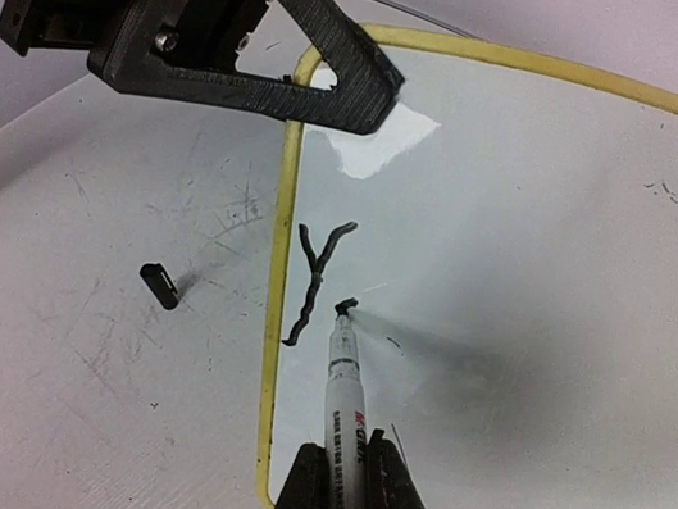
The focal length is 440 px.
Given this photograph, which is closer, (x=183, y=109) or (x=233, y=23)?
(x=233, y=23)

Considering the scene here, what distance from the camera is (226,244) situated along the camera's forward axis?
0.313 meters

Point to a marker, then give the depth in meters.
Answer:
[345, 392], 0.100 meters

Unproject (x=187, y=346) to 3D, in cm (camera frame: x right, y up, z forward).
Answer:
(-9.6, -5.9, 26.7)

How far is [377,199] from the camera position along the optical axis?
0.388 ft

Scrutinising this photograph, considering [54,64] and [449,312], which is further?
[54,64]

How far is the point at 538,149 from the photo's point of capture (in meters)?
0.102

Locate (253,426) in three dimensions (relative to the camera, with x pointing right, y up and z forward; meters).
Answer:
(-0.049, -0.099, 0.238)

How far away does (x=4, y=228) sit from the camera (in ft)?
1.083

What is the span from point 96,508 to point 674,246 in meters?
0.298

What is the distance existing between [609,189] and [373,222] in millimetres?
65

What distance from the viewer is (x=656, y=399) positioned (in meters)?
0.112

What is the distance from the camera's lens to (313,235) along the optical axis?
0.127 m

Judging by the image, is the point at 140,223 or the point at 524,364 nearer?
the point at 524,364

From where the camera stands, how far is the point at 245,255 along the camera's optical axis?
0.308 metres

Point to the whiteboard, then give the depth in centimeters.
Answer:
[559, 251], 10.8 centimeters

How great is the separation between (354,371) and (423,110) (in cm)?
6.8

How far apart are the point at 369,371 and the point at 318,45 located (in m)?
0.098

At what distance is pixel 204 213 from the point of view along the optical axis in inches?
13.04
